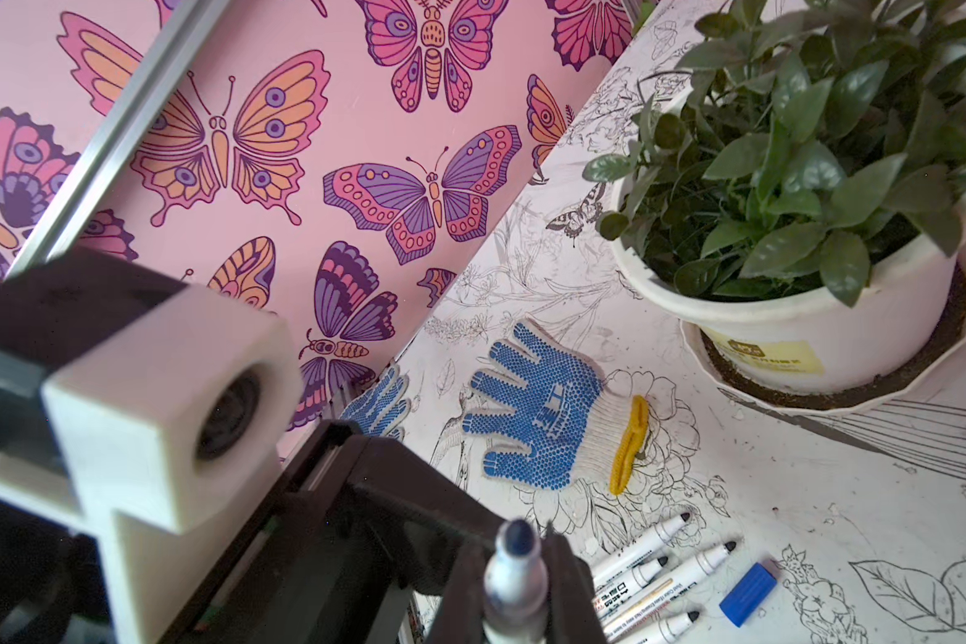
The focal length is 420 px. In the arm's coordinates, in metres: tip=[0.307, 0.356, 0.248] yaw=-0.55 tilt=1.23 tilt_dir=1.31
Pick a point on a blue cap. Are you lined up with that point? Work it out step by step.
Blue cap: pixel (754, 586)
Going straight down, the gripper lands at: (764, 624)
Offset right in the picture: about 0.003 m
Offset up in the picture: about 0.017 m
Picture right, in the arm's axes = (cos(yaw), sin(yaw)) = (cos(-0.55), sin(-0.55)) = (0.853, -0.523)
Picture up, in the arm's axes = (-sin(yaw), cos(yaw)) = (0.523, 0.853)
Move = offset right * picture right + offset up * picture up = 0.003 * (0.853, -0.523) + 0.017 * (0.523, 0.853) = (0.011, 0.013) m
Goal = tip + move = (0.307, 0.356) + (0.011, 0.013) = (0.318, 0.369) m
Distance to move = sqrt(0.011^2 + 0.013^2) = 0.017 m
Lined up (within 0.02 m)? 0.017 < 0.02, so yes
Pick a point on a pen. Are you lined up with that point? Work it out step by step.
Pen: pixel (705, 560)
Going straight down, the gripper lands at: (764, 624)
Offset right in the picture: about -0.021 m
Offset up in the picture: about 0.032 m
Picture right, in the arm's axes = (cos(yaw), sin(yaw)) = (cos(-0.55), sin(-0.55)) = (0.853, -0.523)
Picture up, in the arm's axes = (-sin(yaw), cos(yaw)) = (0.523, 0.853)
Move = offset right * picture right + offset up * picture up = -0.021 * (0.853, -0.523) + 0.032 * (0.523, 0.853) = (-0.001, 0.038) m
Goal = tip + move = (0.307, 0.356) + (-0.001, 0.038) = (0.306, 0.394) m
Distance to move = sqrt((-0.001)^2 + 0.038^2) = 0.038 m
Lined up (within 0.02 m)? 0.038 >= 0.02, so no
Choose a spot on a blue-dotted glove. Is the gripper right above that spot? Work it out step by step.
Blue-dotted glove: pixel (565, 432)
Going straight down, the gripper lands at: (764, 624)
Offset right in the picture: about -0.114 m
Offset up in the picture: about 0.140 m
Picture right, in the arm's axes = (cos(yaw), sin(yaw)) = (cos(-0.55), sin(-0.55)) = (0.853, -0.523)
Picture up, in the arm's axes = (-sin(yaw), cos(yaw)) = (0.523, 0.853)
Move = offset right * picture right + offset up * picture up = -0.114 * (0.853, -0.523) + 0.140 * (0.523, 0.853) = (-0.024, 0.179) m
Goal = tip + move = (0.307, 0.356) + (-0.024, 0.179) = (0.283, 0.535) m
Distance to move = sqrt((-0.024)^2 + 0.179^2) = 0.181 m
Lined up (within 0.02 m)? 0.181 >= 0.02, so no
